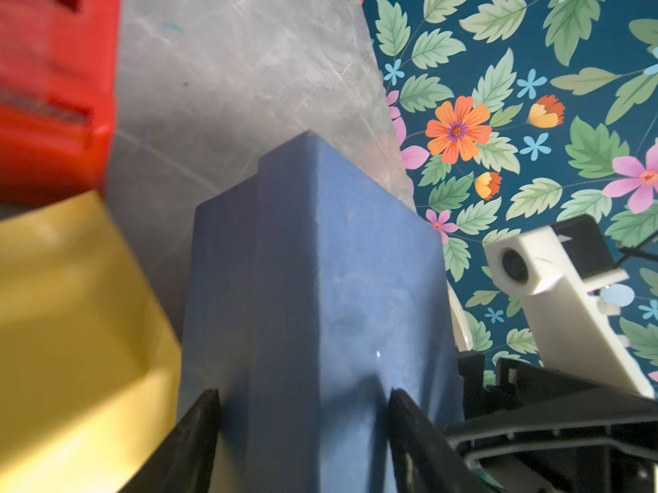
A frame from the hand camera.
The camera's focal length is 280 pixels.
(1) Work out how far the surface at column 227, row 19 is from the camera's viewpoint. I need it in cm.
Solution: Close to 19.5 centimetres.
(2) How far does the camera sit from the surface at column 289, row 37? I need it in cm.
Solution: Approximately 24.8 centimetres.
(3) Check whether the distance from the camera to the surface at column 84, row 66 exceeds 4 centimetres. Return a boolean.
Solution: True
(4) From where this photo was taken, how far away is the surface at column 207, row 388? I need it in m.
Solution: Its depth is about 0.091 metres.
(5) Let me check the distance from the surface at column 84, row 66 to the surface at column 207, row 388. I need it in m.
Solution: Just about 0.099 metres.
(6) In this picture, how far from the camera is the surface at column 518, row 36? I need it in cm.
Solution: The camera is 35.8 centimetres from the surface at column 518, row 36.
